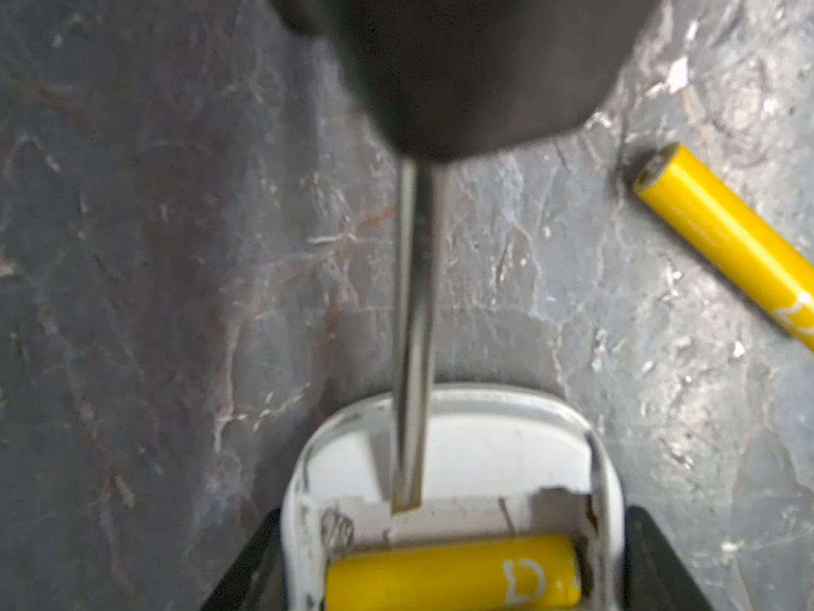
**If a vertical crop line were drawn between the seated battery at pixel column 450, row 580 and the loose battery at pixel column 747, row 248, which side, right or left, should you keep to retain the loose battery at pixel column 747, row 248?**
Right.

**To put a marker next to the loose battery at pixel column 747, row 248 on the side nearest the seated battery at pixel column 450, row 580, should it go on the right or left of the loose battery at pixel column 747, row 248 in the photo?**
Left.

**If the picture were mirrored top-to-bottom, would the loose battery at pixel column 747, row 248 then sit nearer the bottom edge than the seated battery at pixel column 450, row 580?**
Yes.

